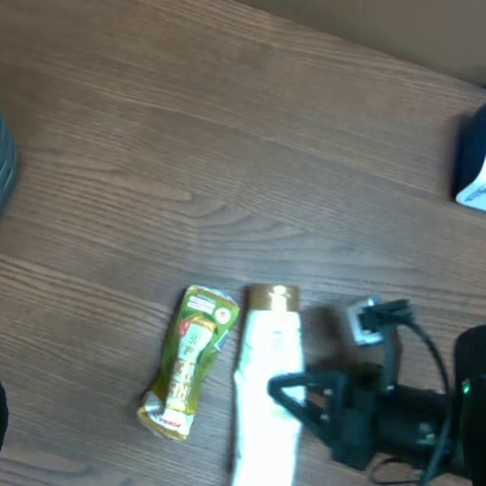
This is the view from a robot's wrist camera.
(1) Does the green packet at column 208, row 311 stay within the width that fits between gripper fingers opened to 2.4cm? (yes/no)
Solution: No
(2) Along the camera's axes, how far is it from the white tube at column 272, row 353 to the green packet at column 208, row 311 in each of left/right, up/down and forward/back?
Solution: 5.9cm to the left, 4.0cm up, 0.6cm back
